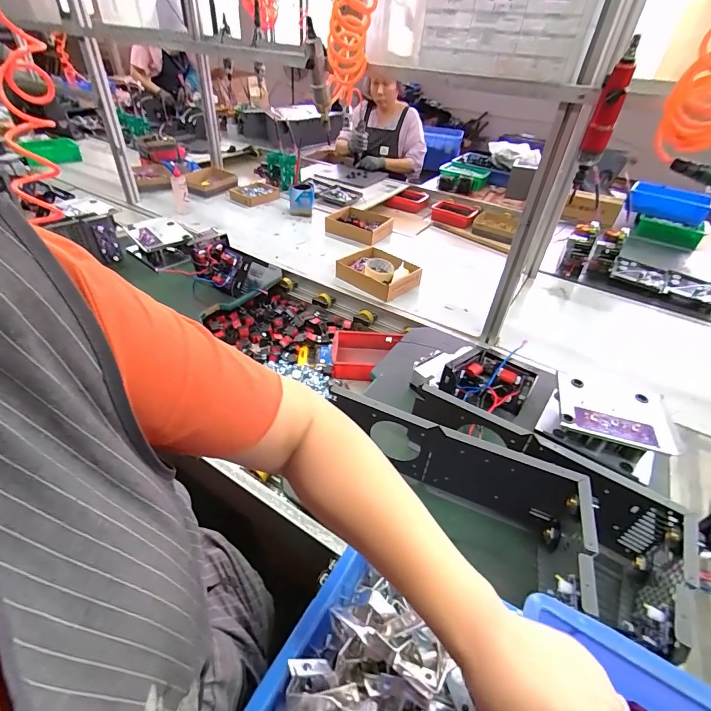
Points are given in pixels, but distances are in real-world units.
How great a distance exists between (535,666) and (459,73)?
2.803 feet

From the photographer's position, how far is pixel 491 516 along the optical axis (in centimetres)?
62.5

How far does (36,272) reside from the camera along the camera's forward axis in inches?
7.08

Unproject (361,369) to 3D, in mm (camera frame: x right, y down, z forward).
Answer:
(16, 35, 962)

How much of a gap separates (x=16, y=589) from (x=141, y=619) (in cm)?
7.1

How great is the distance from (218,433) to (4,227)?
0.518 ft

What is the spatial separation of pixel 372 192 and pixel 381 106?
49.3 cm

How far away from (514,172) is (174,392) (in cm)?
216.9

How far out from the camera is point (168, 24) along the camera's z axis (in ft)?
5.06

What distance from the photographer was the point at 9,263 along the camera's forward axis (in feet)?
0.57

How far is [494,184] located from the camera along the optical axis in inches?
82.15

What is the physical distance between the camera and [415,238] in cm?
153.8

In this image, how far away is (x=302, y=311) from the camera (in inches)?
45.40

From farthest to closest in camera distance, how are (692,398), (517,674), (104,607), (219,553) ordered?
(692,398) > (219,553) > (517,674) > (104,607)

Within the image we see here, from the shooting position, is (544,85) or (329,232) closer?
(544,85)

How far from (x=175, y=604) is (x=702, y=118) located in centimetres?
80.2

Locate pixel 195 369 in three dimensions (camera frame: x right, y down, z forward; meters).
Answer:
(-0.102, 0.009, 0.247)

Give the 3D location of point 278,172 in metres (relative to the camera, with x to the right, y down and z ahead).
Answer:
(-0.352, -0.841, 1.769)

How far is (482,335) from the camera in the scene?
100.5 cm

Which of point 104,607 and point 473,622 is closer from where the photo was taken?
point 104,607

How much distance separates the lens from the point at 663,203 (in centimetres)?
163.8

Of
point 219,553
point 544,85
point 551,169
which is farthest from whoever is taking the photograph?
point 551,169

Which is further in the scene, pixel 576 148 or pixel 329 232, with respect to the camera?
pixel 329 232
